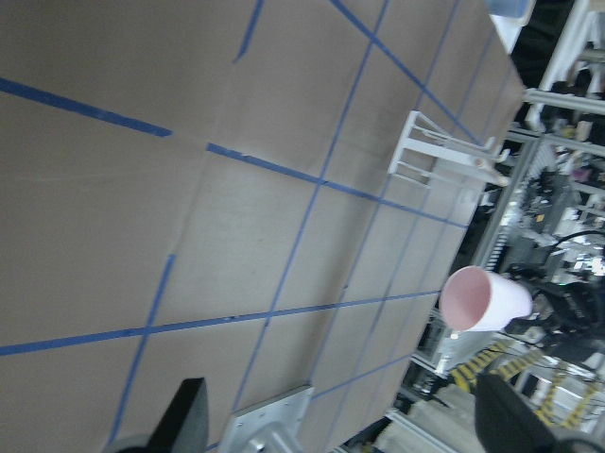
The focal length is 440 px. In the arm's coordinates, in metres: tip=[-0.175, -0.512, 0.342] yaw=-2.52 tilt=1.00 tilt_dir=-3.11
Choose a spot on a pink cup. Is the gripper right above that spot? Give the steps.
Pink cup: pixel (479, 301)
Spot straight below the gripper: left of the picture
Gap right in the picture ≈ 0.342 m
Gap up in the picture ≈ -0.235 m
Picture right, in the arm's axes = (cos(yaw), sin(yaw)) = (cos(-2.52), sin(-2.52)) = (-0.813, -0.582)
Picture up, in the arm's axes = (-sin(yaw), cos(yaw)) = (0.582, -0.813)
Move = gap right × picture right + gap up × picture up = 0.342 × (-0.813, -0.582) + (-0.235) × (0.582, -0.813) = (-0.415, -0.008) m
Goal = tip + move = (-0.175, -0.512) + (-0.415, -0.008) = (-0.590, -0.520) m
Distance to move = √((-0.415)² + (-0.008)²) = 0.415 m
Lined up (within 0.02 m)? 0.415 ≥ 0.02, so no
